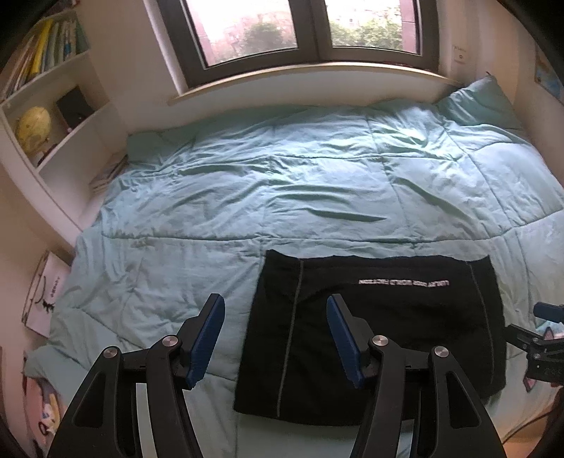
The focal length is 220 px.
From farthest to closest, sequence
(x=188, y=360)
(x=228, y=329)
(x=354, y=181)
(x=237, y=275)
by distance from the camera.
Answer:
(x=354, y=181)
(x=237, y=275)
(x=228, y=329)
(x=188, y=360)

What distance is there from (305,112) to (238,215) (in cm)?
54.7

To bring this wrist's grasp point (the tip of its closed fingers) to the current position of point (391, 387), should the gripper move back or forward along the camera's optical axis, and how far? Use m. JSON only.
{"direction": "back", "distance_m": 0.080}

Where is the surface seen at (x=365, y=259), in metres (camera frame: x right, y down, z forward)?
(0.163, 0.037, 0.385)

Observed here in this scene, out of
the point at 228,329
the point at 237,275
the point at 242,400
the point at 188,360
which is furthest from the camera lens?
the point at 237,275

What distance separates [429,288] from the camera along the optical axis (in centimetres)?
31.1

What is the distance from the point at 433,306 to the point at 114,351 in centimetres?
40.6

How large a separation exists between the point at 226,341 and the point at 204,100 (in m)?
0.95

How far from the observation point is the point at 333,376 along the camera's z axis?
279 millimetres

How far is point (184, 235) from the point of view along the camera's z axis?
0.58 metres

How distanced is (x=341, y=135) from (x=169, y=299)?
0.77 meters

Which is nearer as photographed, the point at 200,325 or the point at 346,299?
the point at 200,325

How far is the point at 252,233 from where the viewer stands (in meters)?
0.56

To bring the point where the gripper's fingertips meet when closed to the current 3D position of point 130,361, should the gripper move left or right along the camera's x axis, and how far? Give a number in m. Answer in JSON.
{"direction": "left", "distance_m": 0.060}

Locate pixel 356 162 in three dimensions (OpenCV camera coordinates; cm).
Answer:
(25.1, -25.1, 64.4)

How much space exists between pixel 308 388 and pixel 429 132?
3.116 ft

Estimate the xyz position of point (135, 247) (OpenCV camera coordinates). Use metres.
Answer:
(-0.466, 0.024, 0.598)

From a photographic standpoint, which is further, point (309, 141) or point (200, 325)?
point (309, 141)

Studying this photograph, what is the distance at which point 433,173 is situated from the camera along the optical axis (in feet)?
1.81

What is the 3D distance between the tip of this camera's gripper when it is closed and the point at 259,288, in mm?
282

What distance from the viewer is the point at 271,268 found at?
16.49 inches

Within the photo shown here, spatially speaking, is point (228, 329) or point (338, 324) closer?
point (338, 324)

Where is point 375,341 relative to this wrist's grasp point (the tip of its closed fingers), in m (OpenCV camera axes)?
(0.039, 0.005, -0.057)

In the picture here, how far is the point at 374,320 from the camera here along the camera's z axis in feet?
1.01

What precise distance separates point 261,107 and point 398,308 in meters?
0.90

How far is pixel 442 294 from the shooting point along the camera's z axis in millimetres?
296

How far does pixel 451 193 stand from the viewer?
503 millimetres
